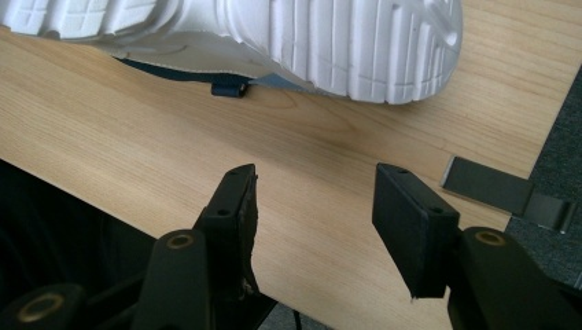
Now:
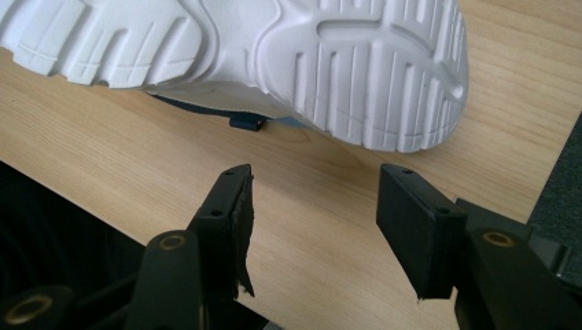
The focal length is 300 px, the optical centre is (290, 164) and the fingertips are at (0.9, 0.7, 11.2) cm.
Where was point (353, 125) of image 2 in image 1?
[337, 74]
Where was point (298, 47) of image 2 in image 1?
out of view
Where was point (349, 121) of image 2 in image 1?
[332, 70]
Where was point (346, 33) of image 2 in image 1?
out of view
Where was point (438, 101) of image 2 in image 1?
[430, 47]
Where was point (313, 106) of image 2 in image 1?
[291, 54]
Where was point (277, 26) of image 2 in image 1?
out of view
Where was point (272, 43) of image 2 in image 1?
out of view
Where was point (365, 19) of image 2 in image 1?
out of view
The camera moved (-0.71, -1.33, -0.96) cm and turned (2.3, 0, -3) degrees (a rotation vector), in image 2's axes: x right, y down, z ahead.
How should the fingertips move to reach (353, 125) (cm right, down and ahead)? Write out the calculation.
Same point in image 1: (337, 74)
Lens distortion: small
Without the rotation = (337, 74) rotated by (-2.3, 0, 3) degrees = (341, 90)
Disparity in y = 90 - 125 = -35 px
Pixels from centre = 90 - 164 = -74 px
Depth = (focal length * move down - pixels from centre * move ahead) / disparity = (300 * (-1.33) - (-74) * (-0.96)) / (-35) = (-399 - 71.04) / (-35) = -470.04 / (-35) = 13.4 cm
Right of the camera = (x - centre x) * depth / focal length = (353 - 290) * 13.4 / 300 = 2.8 cm
Down from the camera = (y - centre y) * depth / focal length = (125 - 164) * 13.4 / 300 = -1.7 cm
Offset = (right, down, depth) - fingertips = (2.8, -1.7, 13.4) - (0.9, 0.7, 11.2) = (1.9, -2.4, 2.2) cm
Between the fingers? no
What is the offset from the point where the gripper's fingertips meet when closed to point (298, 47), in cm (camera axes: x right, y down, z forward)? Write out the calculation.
Same point in image 1: out of view, so can't triangulate
Depth ~ 12.4 cm
Right of the camera = (x - centre x) * depth / focal length = (298 - 290) * 12.4 / 300 = 0.3 cm
Down from the camera = (y - centre y) * depth / focal length = (47 - 164) * 12.4 / 300 = -4.8 cm
Offset = (right, down, depth) - fingertips = (0.3, -4.8, 12.4) - (0.9, 0.7, 11.2) = (-0.6, -5.5, 1.2) cm
Between the fingers? no
